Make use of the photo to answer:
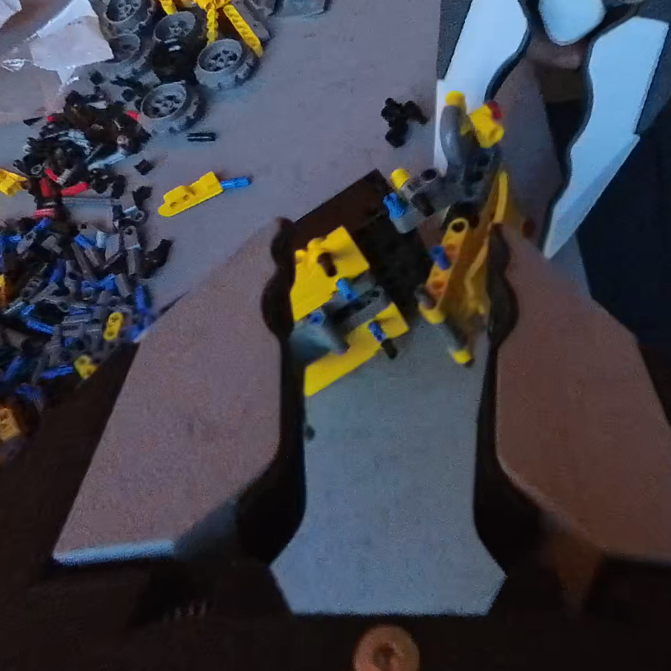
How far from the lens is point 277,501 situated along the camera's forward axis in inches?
2.96

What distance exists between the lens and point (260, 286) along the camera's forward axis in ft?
0.352

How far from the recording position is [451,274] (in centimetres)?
18.4

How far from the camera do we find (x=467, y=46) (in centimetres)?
20.7

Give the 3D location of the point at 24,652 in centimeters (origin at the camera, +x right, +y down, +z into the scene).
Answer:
(-3.0, 3.0, 6.1)

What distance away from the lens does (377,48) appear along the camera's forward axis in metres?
0.329

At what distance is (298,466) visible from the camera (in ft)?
0.259

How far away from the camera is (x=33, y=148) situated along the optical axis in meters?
0.366

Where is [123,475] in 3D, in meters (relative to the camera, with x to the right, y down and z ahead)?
(-0.026, 0.017, 0.076)

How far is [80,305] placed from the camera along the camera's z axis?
0.301m

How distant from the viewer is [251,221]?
0.305 m
